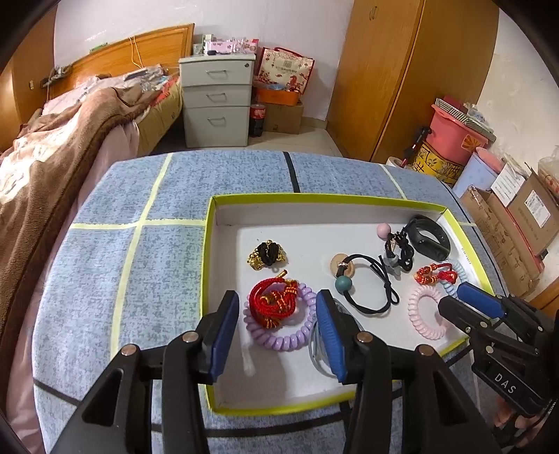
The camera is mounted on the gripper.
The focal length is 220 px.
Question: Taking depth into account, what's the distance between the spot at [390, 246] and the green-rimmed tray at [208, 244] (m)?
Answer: About 0.154m.

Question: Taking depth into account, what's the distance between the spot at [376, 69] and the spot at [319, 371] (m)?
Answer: About 1.215m.

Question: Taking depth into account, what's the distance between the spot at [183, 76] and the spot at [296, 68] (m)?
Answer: About 0.725m.

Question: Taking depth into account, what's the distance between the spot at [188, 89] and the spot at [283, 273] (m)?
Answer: About 1.177m.

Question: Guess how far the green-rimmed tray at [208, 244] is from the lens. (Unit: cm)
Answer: 14.1cm, roughly.

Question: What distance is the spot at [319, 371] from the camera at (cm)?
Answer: Its depth is about 12.0cm.

